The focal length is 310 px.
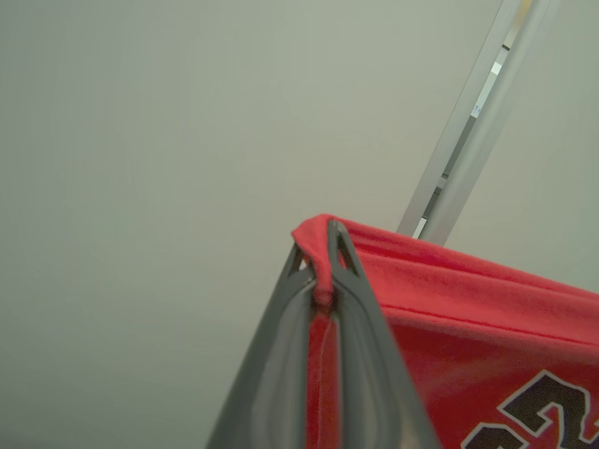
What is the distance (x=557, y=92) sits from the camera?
1.321ft

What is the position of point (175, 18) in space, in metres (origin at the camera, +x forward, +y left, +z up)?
(0.353, 0.149, 0.248)

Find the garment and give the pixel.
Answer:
(506, 325)

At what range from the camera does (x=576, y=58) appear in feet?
1.275

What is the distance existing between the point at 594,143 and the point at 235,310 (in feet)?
2.004

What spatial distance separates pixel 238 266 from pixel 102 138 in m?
0.236

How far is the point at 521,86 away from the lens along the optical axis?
1.281ft

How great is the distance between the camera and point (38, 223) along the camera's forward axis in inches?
15.37

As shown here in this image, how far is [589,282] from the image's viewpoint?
0.492 metres

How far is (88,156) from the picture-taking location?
1.247 ft

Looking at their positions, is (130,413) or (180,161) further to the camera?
(130,413)

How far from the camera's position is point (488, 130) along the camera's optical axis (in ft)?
1.315

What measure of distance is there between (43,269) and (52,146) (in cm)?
16.1

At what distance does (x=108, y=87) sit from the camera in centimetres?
36.2

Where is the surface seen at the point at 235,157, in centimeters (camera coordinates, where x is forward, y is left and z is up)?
(40.3, 8.3, 9.0)

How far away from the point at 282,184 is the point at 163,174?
15.4cm

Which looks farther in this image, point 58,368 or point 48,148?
point 58,368
